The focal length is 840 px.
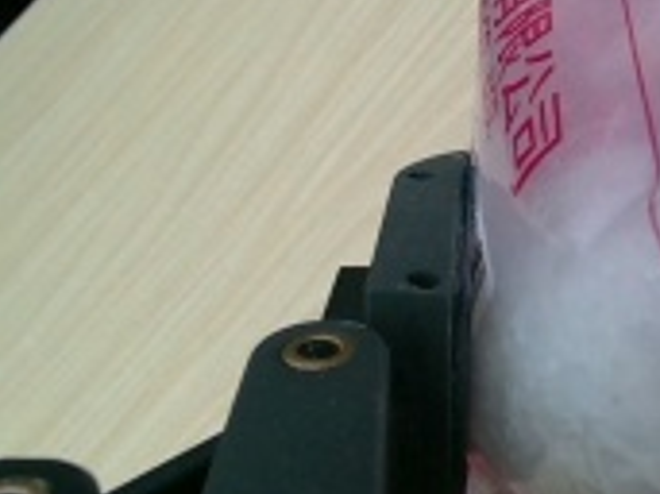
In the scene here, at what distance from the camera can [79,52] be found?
0.42 meters

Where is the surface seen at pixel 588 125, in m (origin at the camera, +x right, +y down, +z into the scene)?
(0.026, -0.012, 0.080)

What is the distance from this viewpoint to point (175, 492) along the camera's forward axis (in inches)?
2.93

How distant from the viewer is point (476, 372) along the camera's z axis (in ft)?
0.28

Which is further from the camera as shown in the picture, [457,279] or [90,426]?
[90,426]

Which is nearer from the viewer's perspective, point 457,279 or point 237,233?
point 457,279

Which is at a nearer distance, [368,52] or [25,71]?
[368,52]

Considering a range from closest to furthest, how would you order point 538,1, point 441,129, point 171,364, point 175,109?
point 538,1 → point 441,129 → point 171,364 → point 175,109

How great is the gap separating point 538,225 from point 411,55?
0.625 ft

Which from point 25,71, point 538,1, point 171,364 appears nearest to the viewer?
point 538,1

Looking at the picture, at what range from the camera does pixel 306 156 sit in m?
0.27

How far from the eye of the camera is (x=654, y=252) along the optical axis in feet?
0.22

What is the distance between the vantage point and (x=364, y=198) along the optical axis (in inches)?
9.57

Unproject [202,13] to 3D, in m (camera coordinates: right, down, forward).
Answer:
(-0.051, -0.098, 0.366)

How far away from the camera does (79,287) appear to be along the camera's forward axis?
31.3 cm

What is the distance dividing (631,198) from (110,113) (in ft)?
1.05

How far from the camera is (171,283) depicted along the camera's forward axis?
0.28 meters

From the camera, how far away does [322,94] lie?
0.926 ft

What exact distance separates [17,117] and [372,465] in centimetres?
39.7

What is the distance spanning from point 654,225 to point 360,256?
0.16 metres

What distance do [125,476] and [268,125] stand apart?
119 mm

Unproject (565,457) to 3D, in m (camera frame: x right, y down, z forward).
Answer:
(0.021, 0.019, 0.073)

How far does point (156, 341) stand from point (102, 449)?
3.4cm
